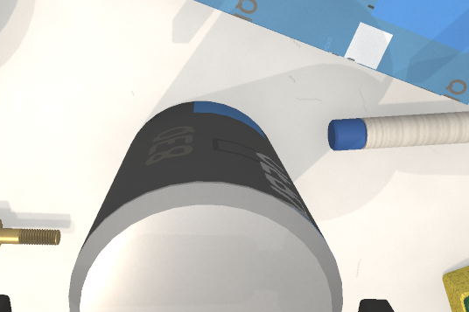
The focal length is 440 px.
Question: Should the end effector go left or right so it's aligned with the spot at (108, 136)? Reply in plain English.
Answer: Left for the spot at (108, 136).

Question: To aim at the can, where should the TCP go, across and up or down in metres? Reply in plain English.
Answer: 0.005 m to the right and 0.014 m up, then it's aligned.

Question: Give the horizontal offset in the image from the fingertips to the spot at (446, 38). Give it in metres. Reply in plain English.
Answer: Just about 0.104 m to the right.

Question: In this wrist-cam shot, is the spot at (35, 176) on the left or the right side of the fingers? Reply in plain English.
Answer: The answer is left.

